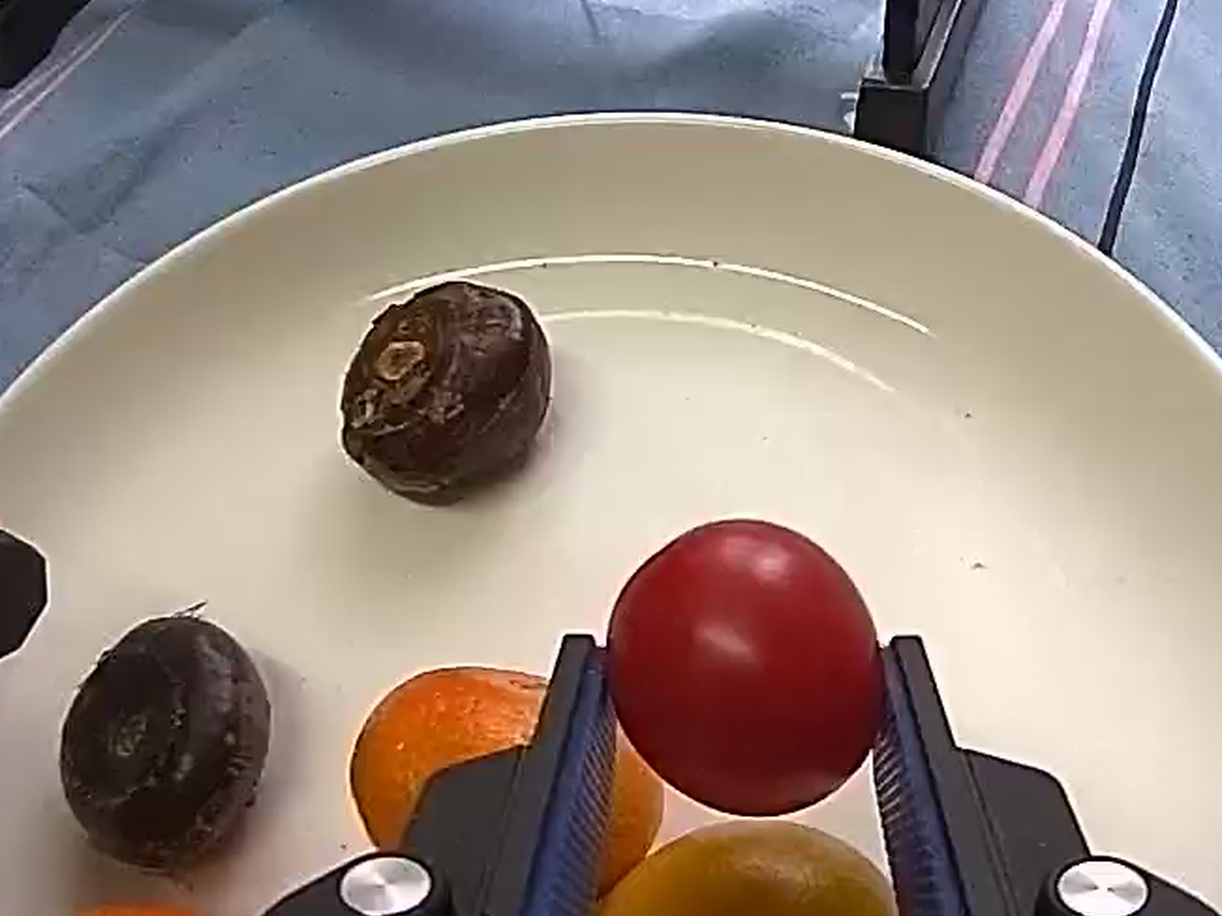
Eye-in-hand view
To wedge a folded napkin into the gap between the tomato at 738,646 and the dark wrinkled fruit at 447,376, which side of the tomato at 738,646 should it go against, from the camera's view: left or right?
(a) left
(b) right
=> a
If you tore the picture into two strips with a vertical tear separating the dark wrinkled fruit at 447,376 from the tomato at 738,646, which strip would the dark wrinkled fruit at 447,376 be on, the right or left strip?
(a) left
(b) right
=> a
